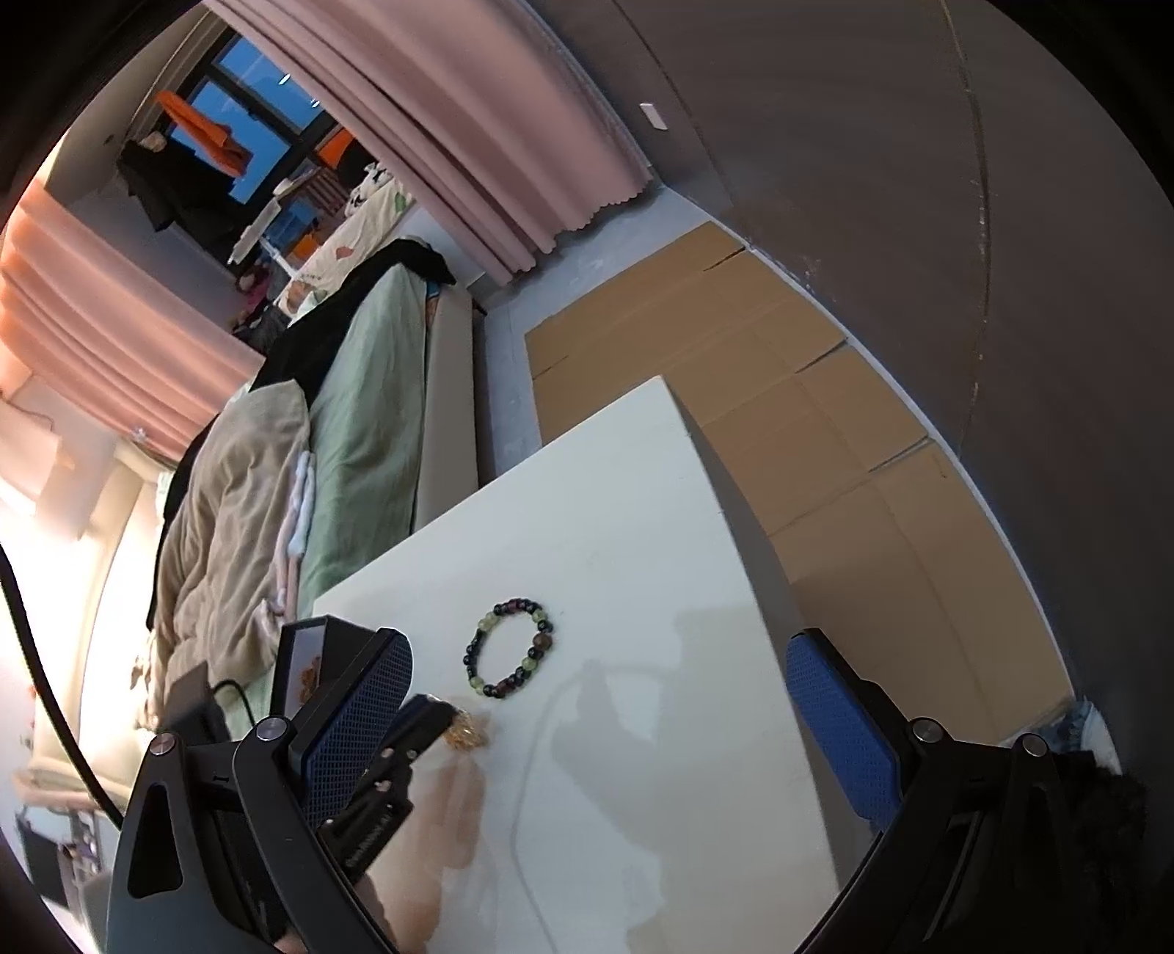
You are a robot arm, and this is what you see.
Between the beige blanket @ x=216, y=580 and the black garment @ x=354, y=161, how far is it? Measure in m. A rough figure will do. Looks like 1.59 meters.
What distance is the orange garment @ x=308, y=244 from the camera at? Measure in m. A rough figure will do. 1.43 meters or so.
